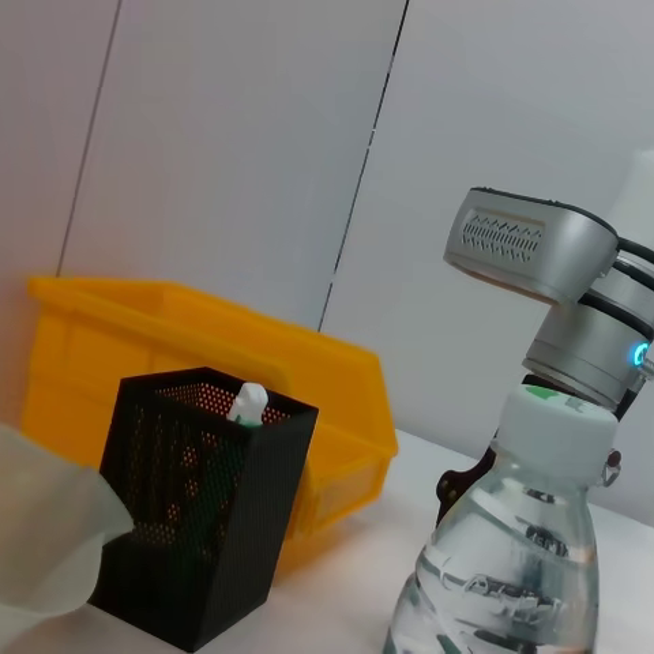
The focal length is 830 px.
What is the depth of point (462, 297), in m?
0.879
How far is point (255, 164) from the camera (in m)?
0.717
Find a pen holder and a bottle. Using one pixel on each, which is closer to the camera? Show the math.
Pen holder: at (206, 484), depth ≈ 37.6 cm
Bottle: at (506, 578), depth ≈ 22.0 cm
Comparison: 22.0 < 37.6
Closer: bottle
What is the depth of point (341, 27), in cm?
78.1
